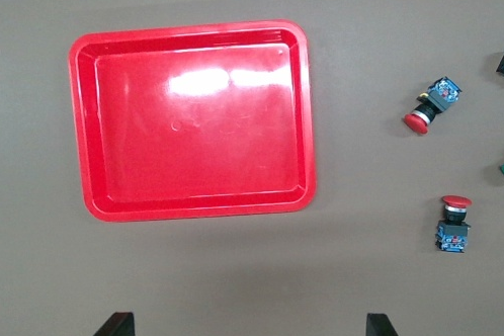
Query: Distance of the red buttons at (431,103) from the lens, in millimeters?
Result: Around 538 millimeters.
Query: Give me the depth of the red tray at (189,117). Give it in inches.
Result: Around 22.4 inches.
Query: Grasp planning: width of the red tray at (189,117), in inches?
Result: Around 13.0 inches.
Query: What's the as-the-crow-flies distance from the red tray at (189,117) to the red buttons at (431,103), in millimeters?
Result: Around 341 millimeters.
